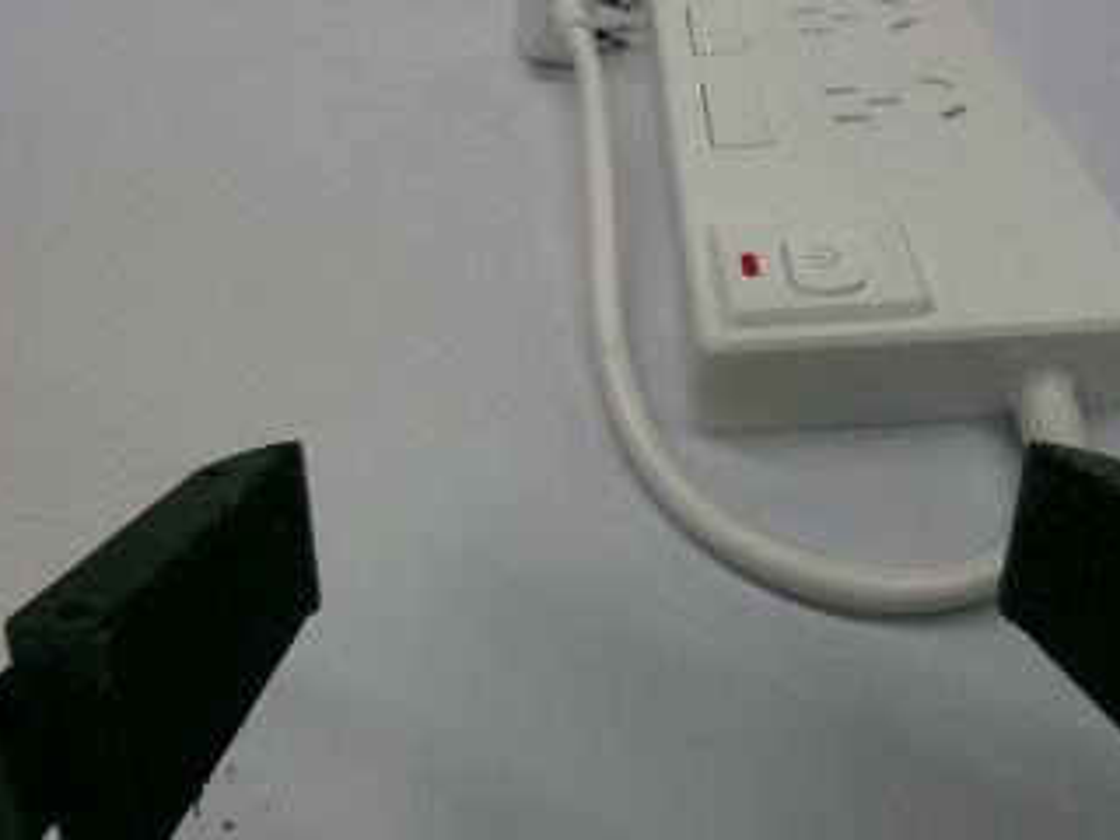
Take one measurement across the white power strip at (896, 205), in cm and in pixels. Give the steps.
True span: about 8.7 cm
Edge pixels: (677, 217), (1100, 194)
Apparent span = sqrt((1100 - 677)^2 + (217 - 194)^2) = 424 px
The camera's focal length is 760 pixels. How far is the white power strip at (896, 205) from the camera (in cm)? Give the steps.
Depth = focal length * true span / apparent span = 760 * 8.7 / 424 = 15.6 cm
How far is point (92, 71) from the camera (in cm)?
28.6
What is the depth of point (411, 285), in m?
0.192
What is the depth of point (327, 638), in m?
0.135
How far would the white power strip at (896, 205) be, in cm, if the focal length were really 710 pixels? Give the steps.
Depth = focal length * true span / apparent span = 710 * 8.7 / 424 = 14.6 cm
